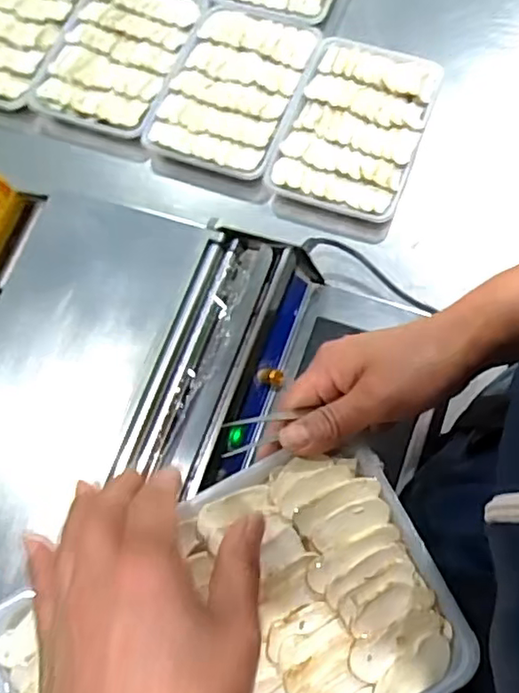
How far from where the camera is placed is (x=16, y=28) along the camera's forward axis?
2.814 ft

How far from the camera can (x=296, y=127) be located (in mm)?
731

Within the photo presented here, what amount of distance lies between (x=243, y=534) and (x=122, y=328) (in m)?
0.366

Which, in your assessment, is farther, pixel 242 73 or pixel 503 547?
pixel 242 73

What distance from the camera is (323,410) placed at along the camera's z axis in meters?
0.328

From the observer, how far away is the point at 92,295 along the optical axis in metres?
0.617

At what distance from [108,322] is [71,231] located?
4.06 inches

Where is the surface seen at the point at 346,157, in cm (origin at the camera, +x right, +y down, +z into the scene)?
(10.6, -21.5, 70.2)

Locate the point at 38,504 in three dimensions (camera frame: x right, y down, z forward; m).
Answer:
(-0.192, 0.145, 0.540)

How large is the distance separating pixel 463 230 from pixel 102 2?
0.637 metres

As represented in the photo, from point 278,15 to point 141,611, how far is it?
30.93 inches

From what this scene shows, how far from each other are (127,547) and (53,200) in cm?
49.1

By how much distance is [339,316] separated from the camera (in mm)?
591

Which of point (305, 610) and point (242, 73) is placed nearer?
point (305, 610)

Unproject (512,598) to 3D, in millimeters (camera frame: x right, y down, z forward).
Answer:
(90, 90, 193)

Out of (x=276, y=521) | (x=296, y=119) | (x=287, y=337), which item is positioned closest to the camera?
(x=276, y=521)

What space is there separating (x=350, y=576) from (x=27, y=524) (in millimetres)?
336

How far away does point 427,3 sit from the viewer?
0.801 metres

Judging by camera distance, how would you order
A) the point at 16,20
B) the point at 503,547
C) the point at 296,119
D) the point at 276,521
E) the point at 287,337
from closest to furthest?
the point at 503,547 < the point at 276,521 < the point at 287,337 < the point at 296,119 < the point at 16,20

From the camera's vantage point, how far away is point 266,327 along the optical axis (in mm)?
585

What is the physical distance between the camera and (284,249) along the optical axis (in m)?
0.565

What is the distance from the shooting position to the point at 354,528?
1.046ft

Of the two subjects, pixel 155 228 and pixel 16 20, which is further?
pixel 16 20
